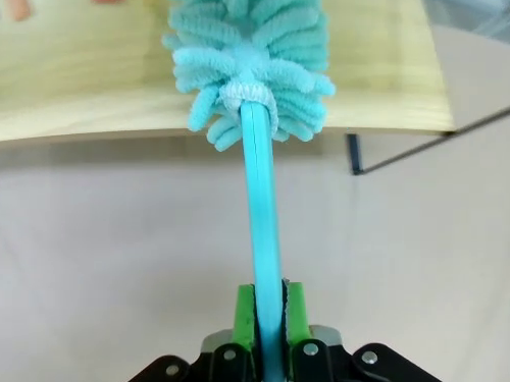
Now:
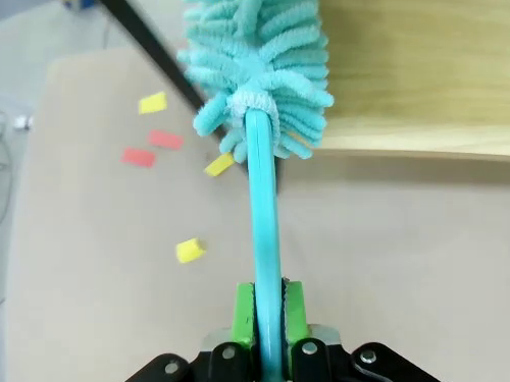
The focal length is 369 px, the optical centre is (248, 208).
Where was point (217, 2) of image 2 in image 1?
moved
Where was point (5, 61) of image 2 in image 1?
out of view
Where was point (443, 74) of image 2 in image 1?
[68, 40]
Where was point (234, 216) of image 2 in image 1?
out of view
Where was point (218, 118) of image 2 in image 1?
moved
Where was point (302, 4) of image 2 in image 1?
moved
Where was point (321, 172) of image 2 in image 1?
[24, 166]
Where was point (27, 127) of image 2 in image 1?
out of view
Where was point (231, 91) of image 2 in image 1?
moved
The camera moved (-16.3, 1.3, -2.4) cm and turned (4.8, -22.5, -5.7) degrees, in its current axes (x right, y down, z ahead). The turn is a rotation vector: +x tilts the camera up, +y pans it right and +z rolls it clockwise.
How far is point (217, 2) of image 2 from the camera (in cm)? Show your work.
Same point in image 1: it moved, so can't triangulate
Estimated depth ≈ 14.4 cm
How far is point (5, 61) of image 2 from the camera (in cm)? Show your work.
Same point in image 1: out of view, so can't triangulate
Estimated depth ≈ 184.1 cm
